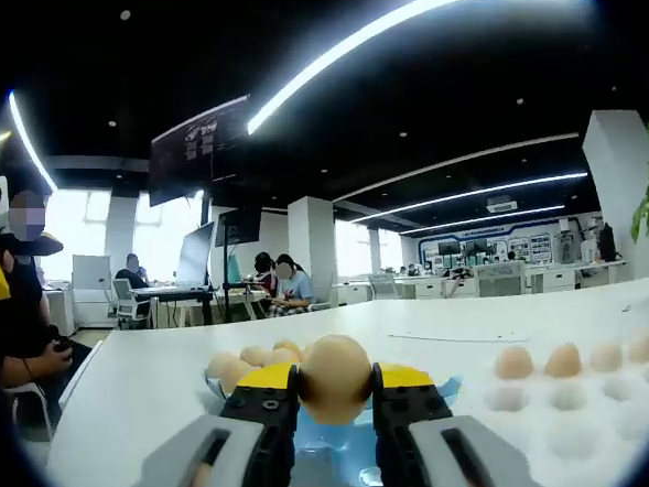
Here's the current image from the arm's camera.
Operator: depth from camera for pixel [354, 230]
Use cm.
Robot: Somewhere near 586.2 centimetres.
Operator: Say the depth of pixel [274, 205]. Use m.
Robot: Roughly 5.178 metres.
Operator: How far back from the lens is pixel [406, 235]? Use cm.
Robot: Its depth is about 574.5 centimetres.
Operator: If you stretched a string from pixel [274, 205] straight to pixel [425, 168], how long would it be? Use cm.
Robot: About 330.1 centimetres, straight-line.
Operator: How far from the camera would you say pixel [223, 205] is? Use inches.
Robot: The depth is 190.7 inches.
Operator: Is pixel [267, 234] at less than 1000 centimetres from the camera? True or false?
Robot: true
